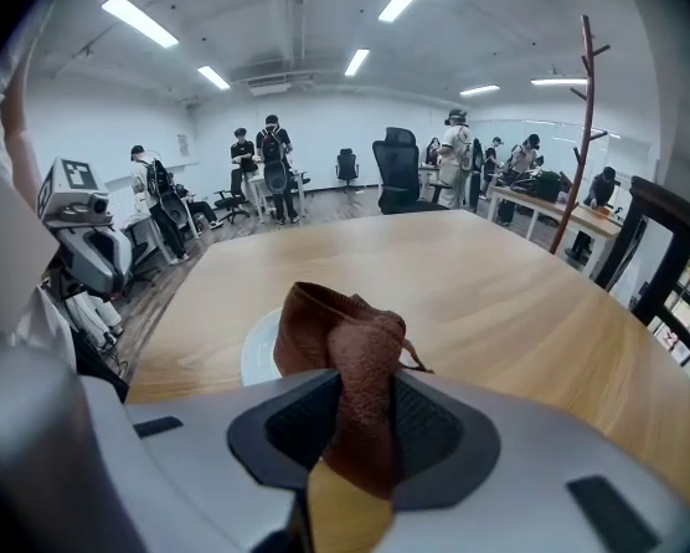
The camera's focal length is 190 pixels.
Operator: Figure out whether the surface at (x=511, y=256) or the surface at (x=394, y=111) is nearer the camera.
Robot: the surface at (x=511, y=256)
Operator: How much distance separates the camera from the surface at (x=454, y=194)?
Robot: 1.88 m
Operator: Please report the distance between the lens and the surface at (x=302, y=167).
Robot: 4.62 m
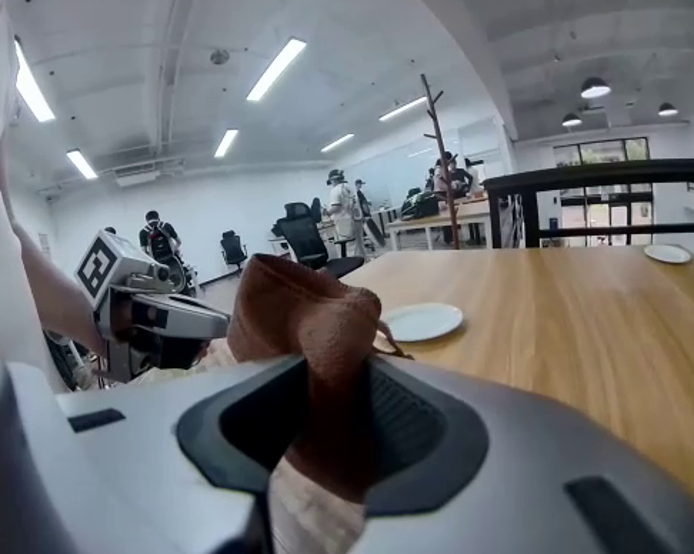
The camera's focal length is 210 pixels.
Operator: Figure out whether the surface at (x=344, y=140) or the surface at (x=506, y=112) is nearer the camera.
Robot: the surface at (x=506, y=112)
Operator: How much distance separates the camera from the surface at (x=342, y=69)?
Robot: 2.86 m
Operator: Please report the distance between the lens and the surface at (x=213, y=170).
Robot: 4.34 m
